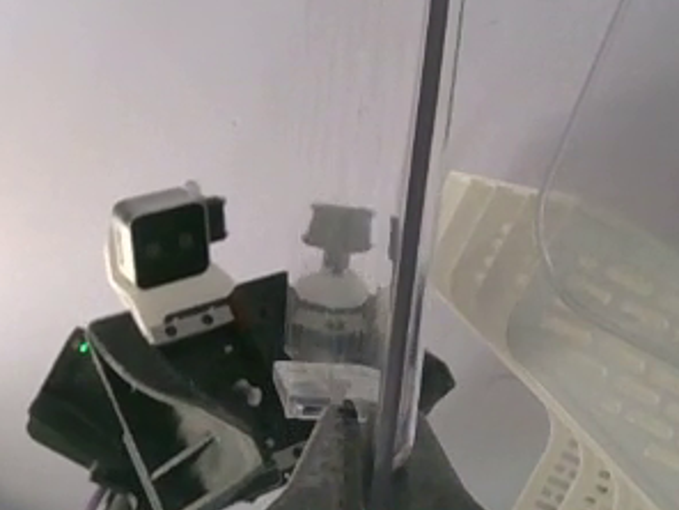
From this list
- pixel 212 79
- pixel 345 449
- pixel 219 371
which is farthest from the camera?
pixel 212 79

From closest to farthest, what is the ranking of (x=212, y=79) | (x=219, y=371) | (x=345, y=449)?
(x=345, y=449) < (x=219, y=371) < (x=212, y=79)

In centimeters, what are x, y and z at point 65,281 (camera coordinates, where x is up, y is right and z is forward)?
(-2.5, -24.9, 91.6)

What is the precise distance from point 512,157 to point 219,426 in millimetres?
485

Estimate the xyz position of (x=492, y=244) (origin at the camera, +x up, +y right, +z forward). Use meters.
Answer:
(0.005, 0.086, 0.556)

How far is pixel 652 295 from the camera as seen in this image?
0.505 m

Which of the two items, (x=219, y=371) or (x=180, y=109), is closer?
(x=219, y=371)

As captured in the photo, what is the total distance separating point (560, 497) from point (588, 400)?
0.311 metres

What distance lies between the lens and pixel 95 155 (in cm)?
86.6

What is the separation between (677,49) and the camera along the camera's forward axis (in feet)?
2.618

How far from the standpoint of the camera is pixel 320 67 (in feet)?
2.698

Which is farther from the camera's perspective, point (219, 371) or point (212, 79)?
point (212, 79)

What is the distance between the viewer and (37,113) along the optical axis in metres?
0.853

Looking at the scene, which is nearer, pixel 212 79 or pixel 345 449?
pixel 345 449

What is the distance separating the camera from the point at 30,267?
35.96 inches

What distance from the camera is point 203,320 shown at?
1.658 feet

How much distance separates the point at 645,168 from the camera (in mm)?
841

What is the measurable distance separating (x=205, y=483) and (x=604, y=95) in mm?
521

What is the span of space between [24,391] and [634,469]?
649 mm

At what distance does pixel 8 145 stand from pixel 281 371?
475 mm

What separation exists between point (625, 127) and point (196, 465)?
1.717ft

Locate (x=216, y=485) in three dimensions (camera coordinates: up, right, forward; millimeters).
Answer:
(-102, -54, 437)

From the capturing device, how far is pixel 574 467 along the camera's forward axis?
2.598 feet
